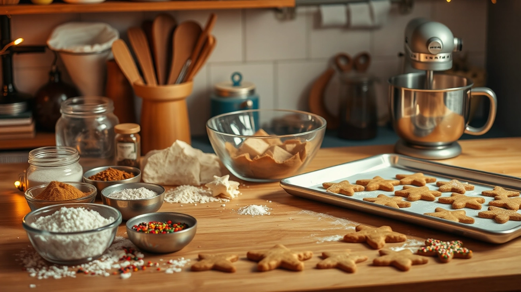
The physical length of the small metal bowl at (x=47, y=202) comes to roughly 0.12m.
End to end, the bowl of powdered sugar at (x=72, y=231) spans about 0.14m.
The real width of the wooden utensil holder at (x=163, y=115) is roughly 0.14m.
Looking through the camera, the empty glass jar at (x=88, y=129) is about 1.70m away.
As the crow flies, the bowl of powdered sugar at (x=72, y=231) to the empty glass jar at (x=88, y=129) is 0.45m.
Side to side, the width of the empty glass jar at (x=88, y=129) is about 0.13m.
